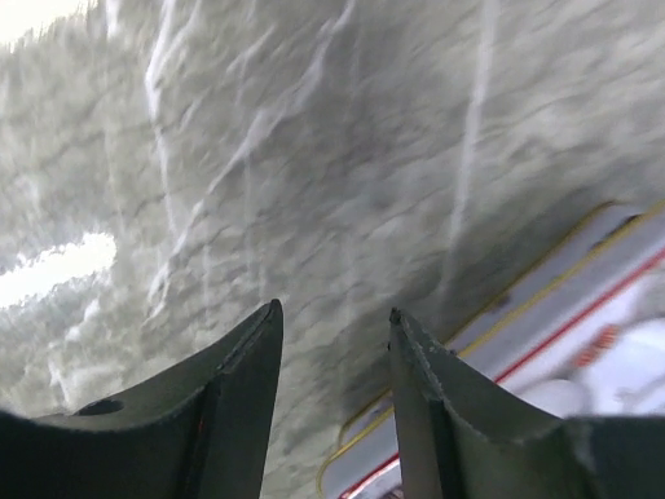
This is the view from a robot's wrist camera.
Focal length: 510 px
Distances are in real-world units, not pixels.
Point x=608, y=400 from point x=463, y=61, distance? The 3D distance between point x=608, y=400 and point x=463, y=61 comes to 4.9 in.
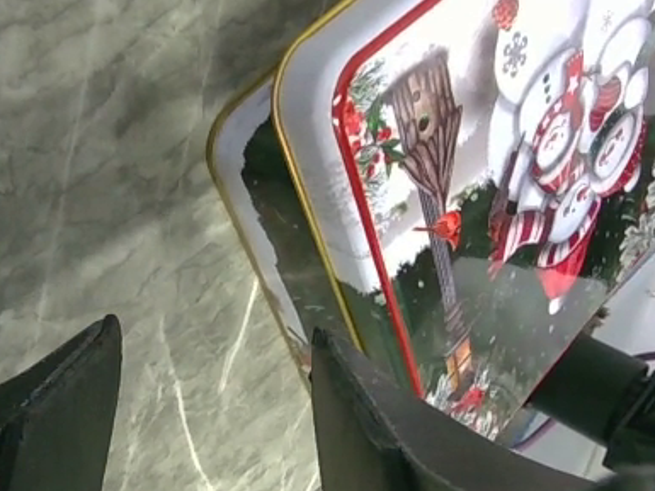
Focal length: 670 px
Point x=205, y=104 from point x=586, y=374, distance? The 3D distance between point x=205, y=104 and point x=586, y=374 comes to 14.0 in.
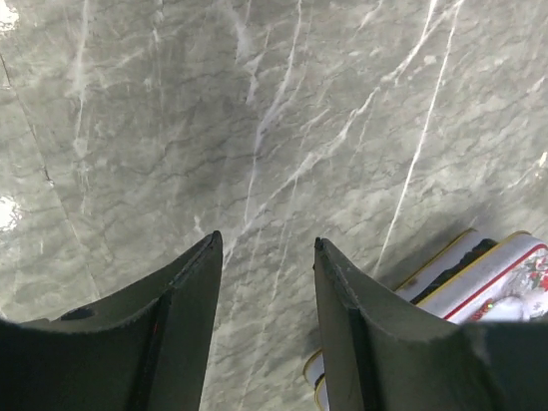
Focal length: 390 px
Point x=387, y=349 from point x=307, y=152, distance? The 3D distance between point x=387, y=349 and point x=307, y=152 comes to 6.3 in.
